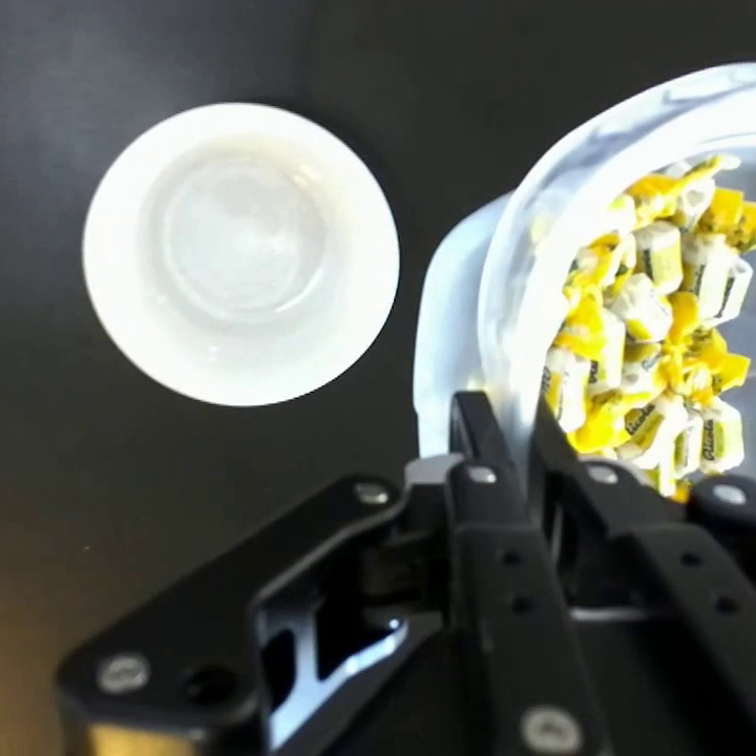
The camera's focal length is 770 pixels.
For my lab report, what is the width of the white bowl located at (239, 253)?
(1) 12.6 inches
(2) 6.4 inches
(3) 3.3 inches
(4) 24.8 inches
2
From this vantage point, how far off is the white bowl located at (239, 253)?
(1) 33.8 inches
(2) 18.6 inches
2
